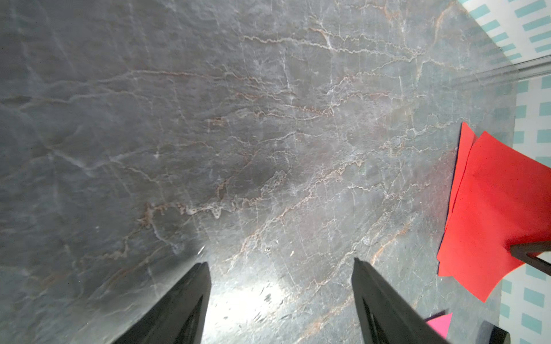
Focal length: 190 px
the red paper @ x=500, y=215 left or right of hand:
right
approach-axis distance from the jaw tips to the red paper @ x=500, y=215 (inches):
5.8
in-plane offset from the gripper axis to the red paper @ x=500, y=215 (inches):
right: 12.1; down: 3.5
